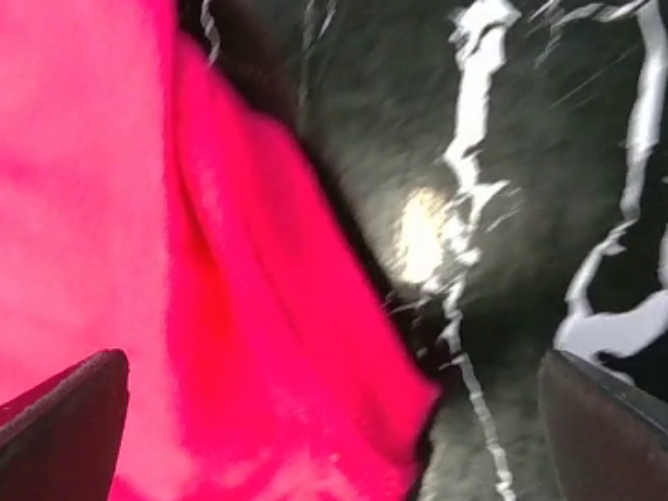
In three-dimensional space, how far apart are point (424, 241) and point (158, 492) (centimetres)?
about 9.9 cm
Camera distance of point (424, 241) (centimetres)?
about 16.4 cm
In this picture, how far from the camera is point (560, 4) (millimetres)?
about 146 mm
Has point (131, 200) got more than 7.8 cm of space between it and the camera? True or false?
true
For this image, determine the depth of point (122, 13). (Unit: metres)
about 0.167 m
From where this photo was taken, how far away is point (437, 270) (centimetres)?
about 16.3 cm
